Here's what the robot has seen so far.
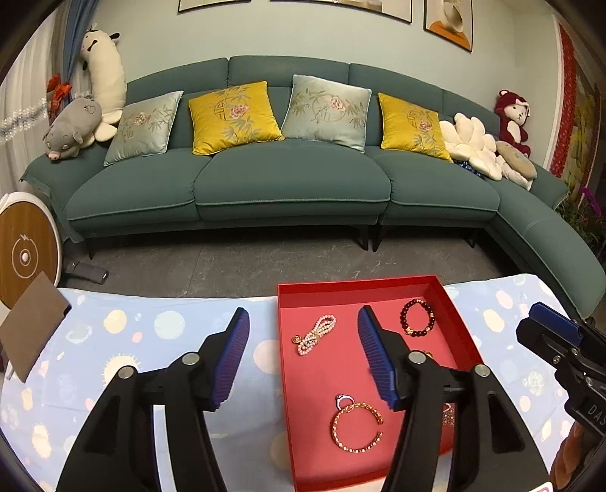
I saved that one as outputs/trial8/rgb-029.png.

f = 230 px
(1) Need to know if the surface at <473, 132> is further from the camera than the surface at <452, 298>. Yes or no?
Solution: yes
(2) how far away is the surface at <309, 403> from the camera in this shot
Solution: 220mm
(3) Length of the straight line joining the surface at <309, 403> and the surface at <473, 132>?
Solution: 1711mm
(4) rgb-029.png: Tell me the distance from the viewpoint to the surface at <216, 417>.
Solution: 196mm
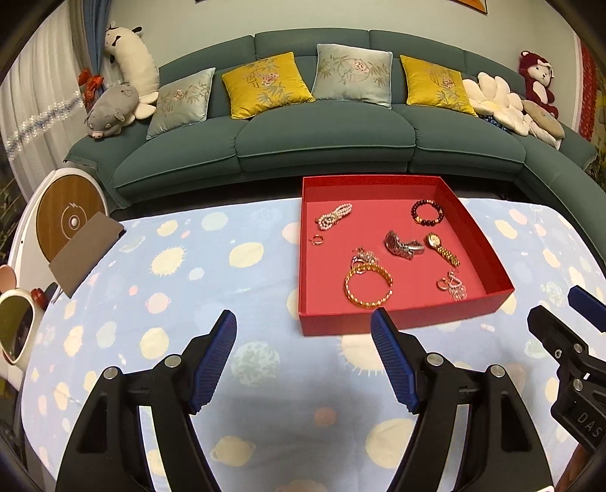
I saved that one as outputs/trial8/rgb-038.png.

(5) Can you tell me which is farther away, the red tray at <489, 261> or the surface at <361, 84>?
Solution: the surface at <361, 84>
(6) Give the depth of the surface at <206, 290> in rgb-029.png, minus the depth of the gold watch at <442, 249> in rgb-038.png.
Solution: 540mm
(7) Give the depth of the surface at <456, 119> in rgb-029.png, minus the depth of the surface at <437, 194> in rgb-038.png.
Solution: 761mm
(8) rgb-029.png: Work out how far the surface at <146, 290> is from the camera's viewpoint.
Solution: 790mm
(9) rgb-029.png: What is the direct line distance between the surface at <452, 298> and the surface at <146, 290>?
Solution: 1007mm
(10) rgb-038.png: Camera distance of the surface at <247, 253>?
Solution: 323mm
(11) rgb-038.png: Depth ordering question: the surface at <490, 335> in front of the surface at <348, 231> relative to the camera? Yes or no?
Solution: yes
